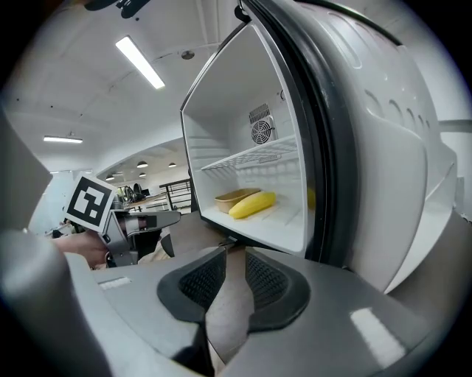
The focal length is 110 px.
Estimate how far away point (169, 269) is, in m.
0.059
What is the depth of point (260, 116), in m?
0.354
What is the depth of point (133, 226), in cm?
13.0
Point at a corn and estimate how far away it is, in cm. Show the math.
Pixel: (259, 200)
Opposite edges: (229, 214), (274, 194)
Span in the image = √((274 - 229)² + (214 - 194)²) = 49 px
True span ≈ 15.0 cm
Distance = focal length · true span / span in the image = 110 · 15.0 / 49 = 33.7 cm
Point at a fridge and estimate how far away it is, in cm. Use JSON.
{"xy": [310, 106], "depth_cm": 6.3}
